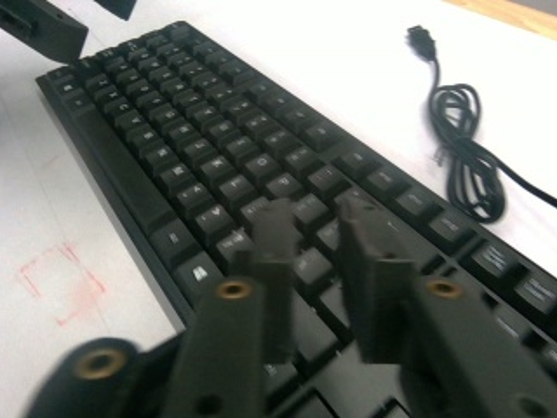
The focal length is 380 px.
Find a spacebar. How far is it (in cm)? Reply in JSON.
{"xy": [141, 197], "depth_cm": 18.9}
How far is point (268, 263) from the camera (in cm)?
7.9
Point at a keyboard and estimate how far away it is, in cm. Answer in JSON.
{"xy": [204, 143], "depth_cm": 21.0}
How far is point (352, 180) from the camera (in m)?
0.193
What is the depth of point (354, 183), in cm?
19.0
